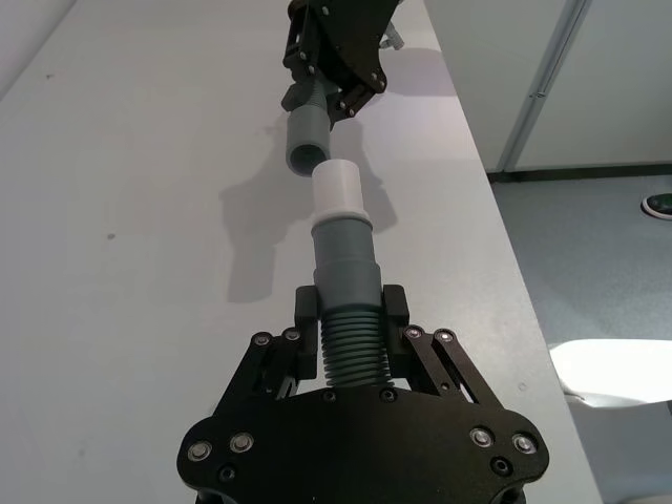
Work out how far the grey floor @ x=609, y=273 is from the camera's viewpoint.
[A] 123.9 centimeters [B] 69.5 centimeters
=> [A]
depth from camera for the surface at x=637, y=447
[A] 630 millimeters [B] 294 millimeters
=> [A]
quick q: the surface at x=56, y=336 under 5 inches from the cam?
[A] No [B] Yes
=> [A]
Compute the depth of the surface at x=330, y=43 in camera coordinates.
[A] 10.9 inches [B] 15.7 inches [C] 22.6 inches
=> [A]
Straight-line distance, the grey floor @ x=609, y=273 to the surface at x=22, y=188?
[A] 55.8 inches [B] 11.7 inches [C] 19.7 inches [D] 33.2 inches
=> [A]
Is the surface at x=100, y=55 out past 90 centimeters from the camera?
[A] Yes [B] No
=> [B]
